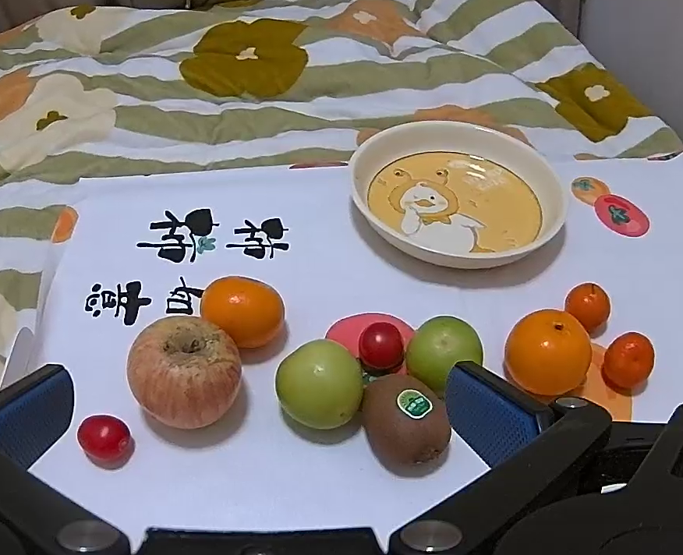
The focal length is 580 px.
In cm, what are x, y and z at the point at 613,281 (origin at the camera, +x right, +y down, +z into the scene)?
(24.2, 0.6, 47.4)

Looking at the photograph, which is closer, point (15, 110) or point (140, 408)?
point (140, 408)

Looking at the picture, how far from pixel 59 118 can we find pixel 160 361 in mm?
845

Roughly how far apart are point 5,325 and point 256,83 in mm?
643

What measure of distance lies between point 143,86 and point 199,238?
686mm

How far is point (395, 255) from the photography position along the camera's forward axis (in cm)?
49.2

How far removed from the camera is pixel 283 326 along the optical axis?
43.5 cm

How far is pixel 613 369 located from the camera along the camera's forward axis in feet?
1.275

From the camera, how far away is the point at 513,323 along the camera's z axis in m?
0.442

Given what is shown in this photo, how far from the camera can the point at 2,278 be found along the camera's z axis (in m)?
0.717

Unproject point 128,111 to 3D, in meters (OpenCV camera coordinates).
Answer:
(-0.379, -0.297, 0.965)

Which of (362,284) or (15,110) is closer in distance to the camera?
(362,284)

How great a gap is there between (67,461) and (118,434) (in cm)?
4.5

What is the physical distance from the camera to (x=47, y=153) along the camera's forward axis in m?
0.911

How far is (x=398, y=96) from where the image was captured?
3.280ft

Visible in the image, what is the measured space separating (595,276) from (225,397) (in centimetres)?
33.1

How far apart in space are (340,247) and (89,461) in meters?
0.268

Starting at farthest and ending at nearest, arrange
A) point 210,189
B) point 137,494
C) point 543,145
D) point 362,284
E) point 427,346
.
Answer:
point 543,145 → point 210,189 → point 362,284 → point 427,346 → point 137,494

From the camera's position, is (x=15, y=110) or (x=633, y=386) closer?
(x=633, y=386)

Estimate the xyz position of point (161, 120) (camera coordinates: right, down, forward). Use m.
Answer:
(-0.314, -0.276, 0.961)

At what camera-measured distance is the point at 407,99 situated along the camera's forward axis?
99.3 centimetres

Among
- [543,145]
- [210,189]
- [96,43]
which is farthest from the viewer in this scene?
[96,43]

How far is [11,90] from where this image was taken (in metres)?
1.022
